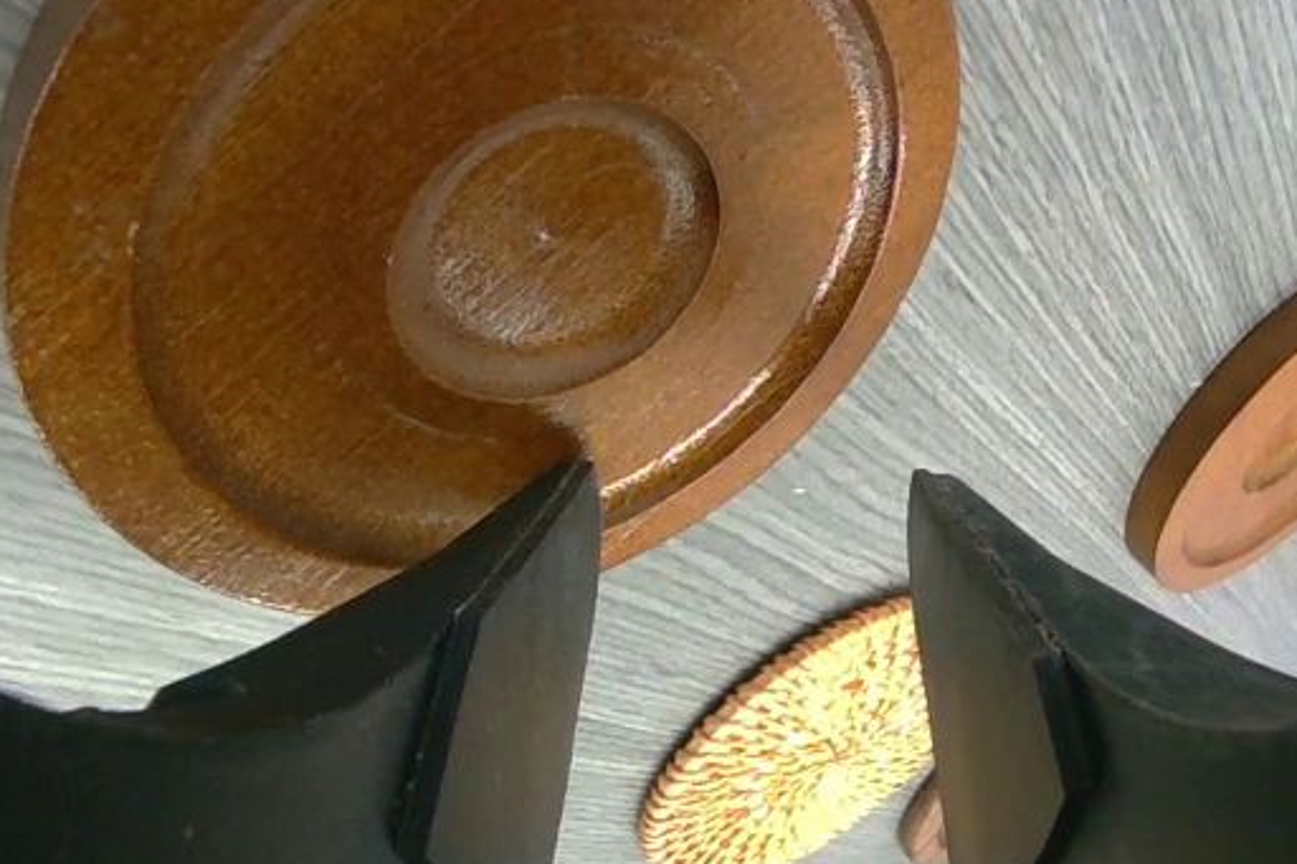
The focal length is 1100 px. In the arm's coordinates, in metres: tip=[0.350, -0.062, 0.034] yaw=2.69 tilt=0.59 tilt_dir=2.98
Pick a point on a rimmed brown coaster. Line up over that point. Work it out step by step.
Rimmed brown coaster: at (480, 171)
Going straight down, the gripper lands at: (696, 428)
Offset right in the image ≈ -0.024 m
Offset up in the image ≈ 0.051 m
Image right, in the arm's axes = (cos(yaw), sin(yaw)) = (cos(2.69), sin(2.69)) = (-0.900, 0.436)
Image up, in the arm's axes = (-sin(yaw), cos(yaw)) = (-0.436, -0.900)
Move = offset right * image right + offset up * image up = -0.024 * (-0.900, 0.436) + 0.051 * (-0.436, -0.900) = (-0.001, -0.056) m
Goal = tip + move = (0.350, -0.062) + (-0.001, -0.056) = (0.349, -0.118) m
Distance to move = sqrt((-0.001)^2 + (-0.056)^2) = 0.056 m
Lined up before the move (within 0.02 m)? 0.056 >= 0.02, so no
